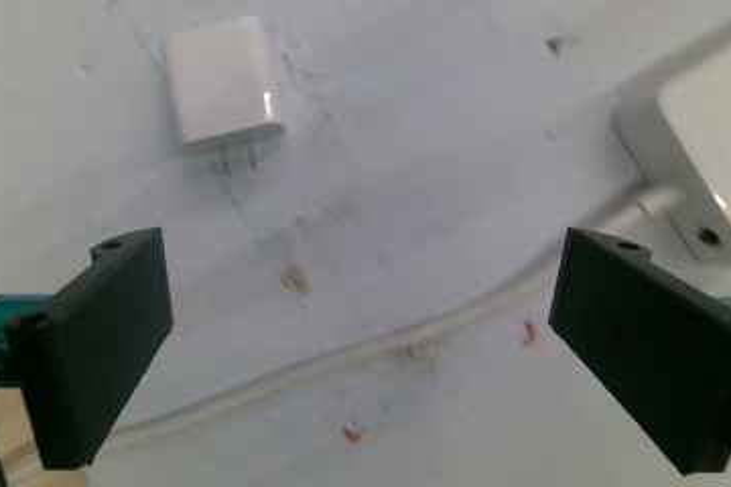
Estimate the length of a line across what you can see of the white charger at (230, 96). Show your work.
Real size ≈ 4.4 cm
Endpoints: (176, 108), (275, 87)
Size in pixels = √((275 - 176)² + (108 - 87)²) = 101 px
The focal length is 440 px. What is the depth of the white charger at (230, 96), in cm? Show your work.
Distance from the camera = focal length · real size / size in pixels = 440 · 4.4 / 101 = 19.2 cm
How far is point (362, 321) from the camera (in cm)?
21.3
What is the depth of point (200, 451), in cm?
21.9
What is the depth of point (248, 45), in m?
0.190
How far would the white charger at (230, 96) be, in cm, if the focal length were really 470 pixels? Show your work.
Distance from the camera = focal length · real size / size in pixels = 470 · 4.4 / 101 = 20.5 cm
